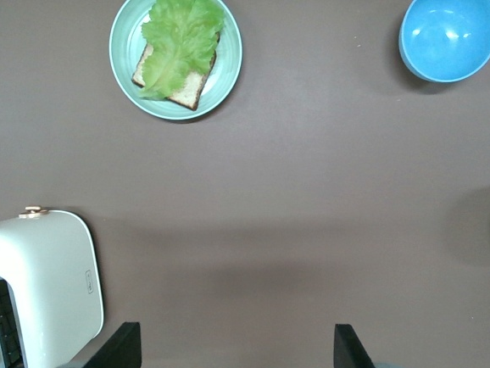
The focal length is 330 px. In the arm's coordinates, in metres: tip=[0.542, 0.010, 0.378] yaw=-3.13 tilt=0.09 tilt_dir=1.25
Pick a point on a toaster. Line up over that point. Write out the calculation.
Toaster: pixel (45, 309)
Spot straight below the gripper: (260, 204)
Error right in the image ≈ -0.275 m
Error up in the image ≈ -0.108 m
Image right, in the arm's axes = (cos(yaw), sin(yaw)) = (cos(-3.13), sin(-3.13)) = (-1.000, -0.012)
Image up, in the arm's axes = (-sin(yaw), cos(yaw)) = (0.012, -1.000)
Move = error right × image right + error up × image up = -0.275 × (-1.000, -0.012) + (-0.108) × (0.012, -1.000) = (0.274, 0.111) m
New position = tip + move = (0.542, 0.010) + (0.274, 0.111) = (0.816, 0.121) m
Length of the move = √(0.274² + 0.111²) = 0.296 m
Lined up before the move (within 0.02 m)? 0.296 ≥ 0.02, so no
